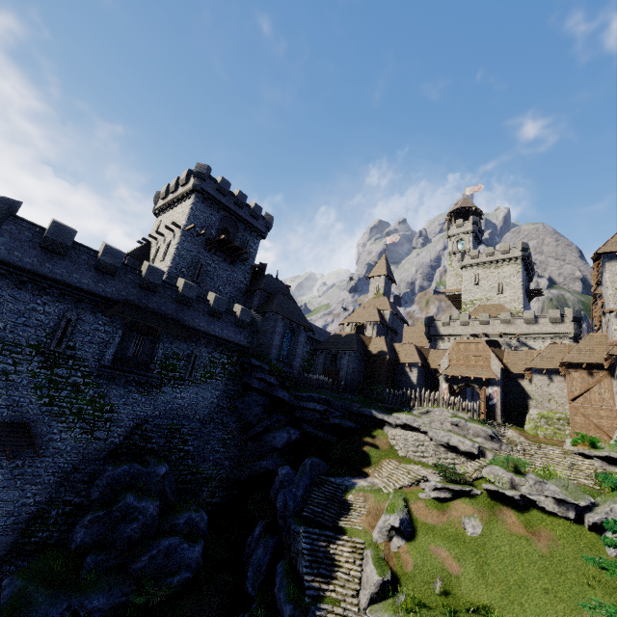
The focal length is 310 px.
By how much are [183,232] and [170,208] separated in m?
7.50

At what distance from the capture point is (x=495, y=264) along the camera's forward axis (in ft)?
190

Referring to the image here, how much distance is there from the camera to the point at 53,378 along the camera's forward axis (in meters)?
19.3

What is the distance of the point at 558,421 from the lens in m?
29.1

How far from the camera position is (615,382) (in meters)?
25.8

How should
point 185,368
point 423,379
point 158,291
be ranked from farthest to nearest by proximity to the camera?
point 423,379 → point 185,368 → point 158,291

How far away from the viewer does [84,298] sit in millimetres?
20562

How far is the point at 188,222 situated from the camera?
3297 centimetres

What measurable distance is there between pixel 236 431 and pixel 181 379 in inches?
289

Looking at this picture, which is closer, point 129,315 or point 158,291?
point 129,315

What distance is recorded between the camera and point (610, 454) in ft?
70.8

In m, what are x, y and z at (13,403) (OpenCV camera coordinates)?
(-17.06, 5.48, 17.81)

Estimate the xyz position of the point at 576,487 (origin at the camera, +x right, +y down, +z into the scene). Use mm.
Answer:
(15542, 10389, 17922)

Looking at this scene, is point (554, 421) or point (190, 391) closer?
point (190, 391)

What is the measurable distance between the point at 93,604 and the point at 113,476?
19.6ft

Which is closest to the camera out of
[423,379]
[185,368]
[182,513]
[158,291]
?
[182,513]

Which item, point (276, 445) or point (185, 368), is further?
point (276, 445)

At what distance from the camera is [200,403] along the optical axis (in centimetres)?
2653

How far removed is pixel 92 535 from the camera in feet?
57.8

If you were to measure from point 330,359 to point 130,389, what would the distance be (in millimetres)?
24906

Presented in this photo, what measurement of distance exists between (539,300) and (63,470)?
96.9 metres

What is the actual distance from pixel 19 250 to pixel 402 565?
2868 centimetres

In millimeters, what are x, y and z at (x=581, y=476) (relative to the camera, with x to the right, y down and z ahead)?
(19186, 11809, 21656)
